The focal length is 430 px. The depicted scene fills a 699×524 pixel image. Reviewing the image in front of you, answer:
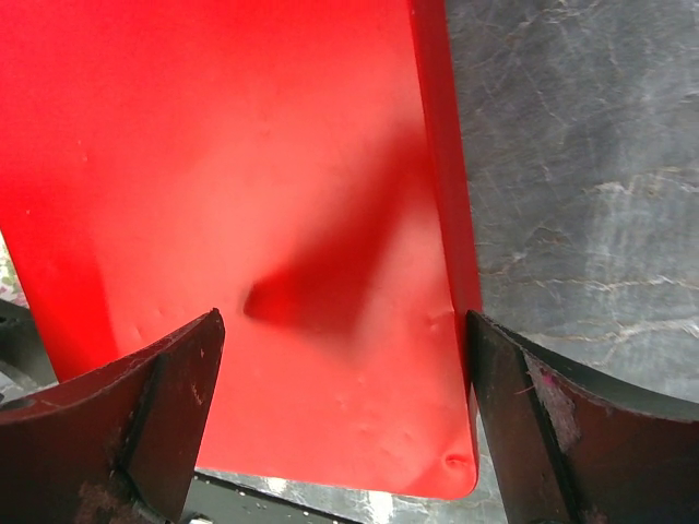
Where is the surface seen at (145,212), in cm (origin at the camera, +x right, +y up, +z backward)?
(-7.5, 1.9, -15.9)

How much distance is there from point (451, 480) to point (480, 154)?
0.410 ft

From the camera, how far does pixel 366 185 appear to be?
0.410 feet

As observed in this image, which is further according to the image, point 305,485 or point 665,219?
point 305,485

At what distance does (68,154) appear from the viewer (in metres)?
0.164

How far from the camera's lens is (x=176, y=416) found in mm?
109

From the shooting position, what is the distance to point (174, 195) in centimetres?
15.2

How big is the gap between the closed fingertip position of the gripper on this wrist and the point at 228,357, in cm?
4.8

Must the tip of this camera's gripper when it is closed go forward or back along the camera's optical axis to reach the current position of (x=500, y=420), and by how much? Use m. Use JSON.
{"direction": "back", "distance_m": 0.034}

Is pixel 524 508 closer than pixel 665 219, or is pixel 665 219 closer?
pixel 524 508

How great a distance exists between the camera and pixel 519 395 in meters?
0.103

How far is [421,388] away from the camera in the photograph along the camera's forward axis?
5.47 inches

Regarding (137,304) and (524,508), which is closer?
(524,508)

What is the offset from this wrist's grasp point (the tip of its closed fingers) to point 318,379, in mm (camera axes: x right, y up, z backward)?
(-8, -21, -3)

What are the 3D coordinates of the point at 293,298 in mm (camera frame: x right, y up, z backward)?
(-18, -12, -146)

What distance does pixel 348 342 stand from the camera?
0.470 feet

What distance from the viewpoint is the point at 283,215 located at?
0.138 meters

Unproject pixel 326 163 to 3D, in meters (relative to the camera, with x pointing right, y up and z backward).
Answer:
(-0.006, 0.030, -0.127)

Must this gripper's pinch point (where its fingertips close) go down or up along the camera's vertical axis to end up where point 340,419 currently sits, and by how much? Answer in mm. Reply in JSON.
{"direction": "down", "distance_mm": 36}

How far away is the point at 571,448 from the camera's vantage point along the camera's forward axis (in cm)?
7.9

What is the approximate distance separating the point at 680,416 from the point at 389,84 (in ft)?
0.317

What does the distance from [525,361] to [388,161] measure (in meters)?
0.064

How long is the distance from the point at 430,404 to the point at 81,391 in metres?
0.100

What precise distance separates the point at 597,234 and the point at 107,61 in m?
0.195

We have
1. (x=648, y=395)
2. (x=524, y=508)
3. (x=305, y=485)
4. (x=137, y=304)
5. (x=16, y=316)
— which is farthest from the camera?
(x=305, y=485)

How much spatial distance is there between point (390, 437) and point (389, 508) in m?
0.153

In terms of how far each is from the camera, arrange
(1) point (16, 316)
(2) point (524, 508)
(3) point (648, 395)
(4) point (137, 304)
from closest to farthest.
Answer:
1. (3) point (648, 395)
2. (2) point (524, 508)
3. (4) point (137, 304)
4. (1) point (16, 316)
